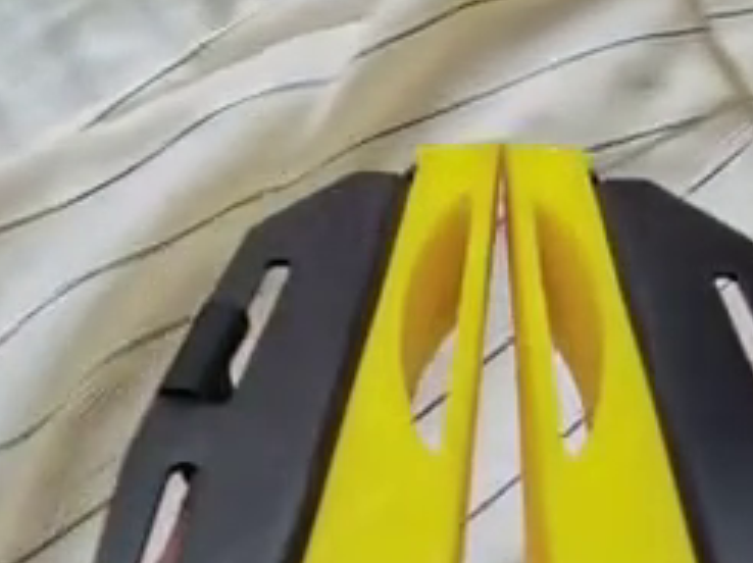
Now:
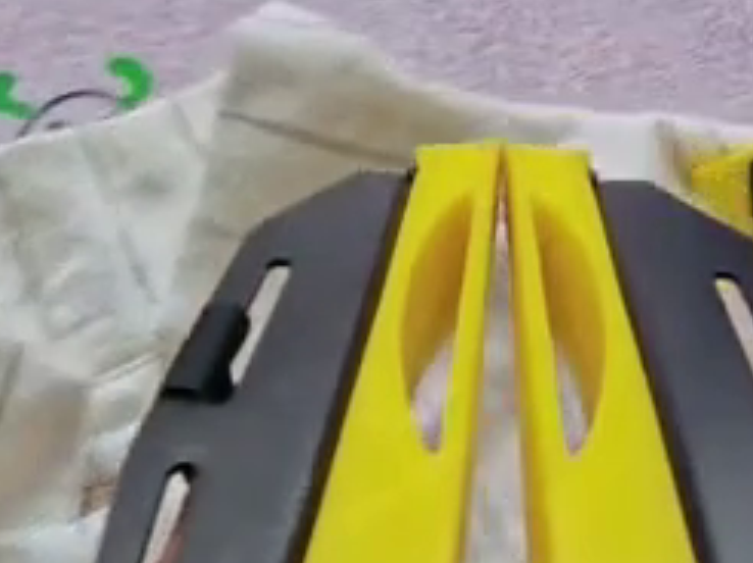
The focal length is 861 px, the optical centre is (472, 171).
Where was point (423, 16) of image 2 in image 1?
out of view
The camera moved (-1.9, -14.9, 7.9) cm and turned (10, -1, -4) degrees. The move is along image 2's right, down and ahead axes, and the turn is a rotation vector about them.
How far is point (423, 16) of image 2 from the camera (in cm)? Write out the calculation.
Same point in image 1: out of view, so can't triangulate
Estimated depth ≈ 29.1 cm
